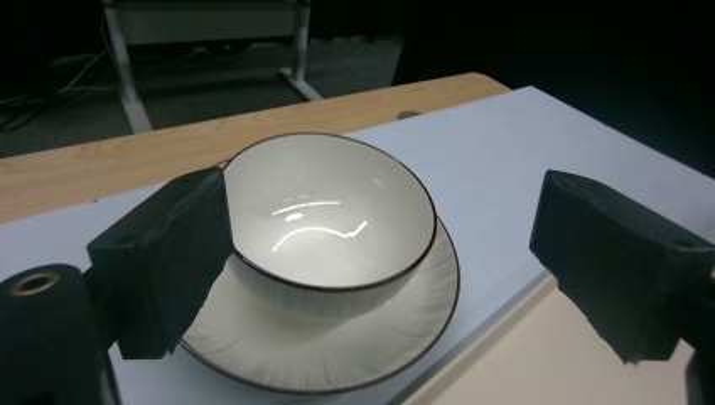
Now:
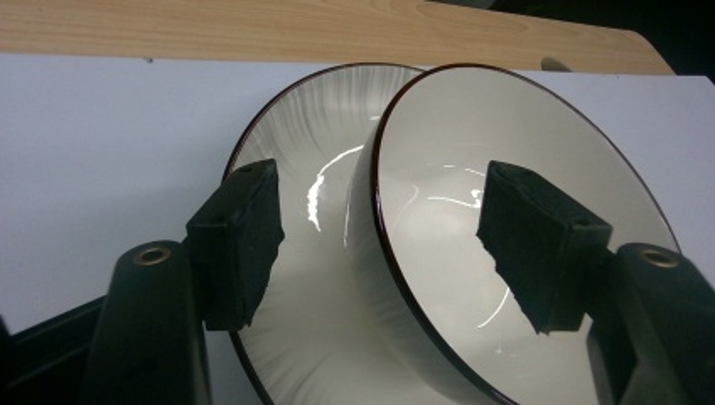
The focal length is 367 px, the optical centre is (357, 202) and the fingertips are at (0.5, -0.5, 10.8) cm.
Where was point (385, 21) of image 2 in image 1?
[266, 127]
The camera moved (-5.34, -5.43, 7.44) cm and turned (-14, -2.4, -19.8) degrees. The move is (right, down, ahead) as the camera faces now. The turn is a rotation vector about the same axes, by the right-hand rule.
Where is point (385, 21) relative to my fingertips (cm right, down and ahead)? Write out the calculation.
Match in image 1: (266, 127)
Lens distortion: small
Corrected for the turn = (266, 127) rotated by (14, 2.4, 19.8) degrees = (324, 2)
Parallax in x = 324 - 385 = -61 px
Pixels from centre = 324 - 357 = -33 px
Depth = (focal length * move right - pixels from centre * move ahead) / parallax = (367 * (-5.34) - (-33) * 7.44) / (-61) = (-1959.78 - (-245.52)) / (-61) = -1714.26 / (-61) = 28.1 cm
Right of the camera = (x - centre x) * depth / focal length = (385 - 357) * 28.1 / 367 = 2.1 cm
Down from the camera = (y - centre y) * depth / focal length = (21 - 202) * 28.1 / 367 = -13.9 cm
Offset = (right, down, depth) - fingertips = (2.1, -13.9, 28.1) - (0.5, -0.5, 10.8) = (1.6, -13.4, 17.3) cm
Between the fingers? no
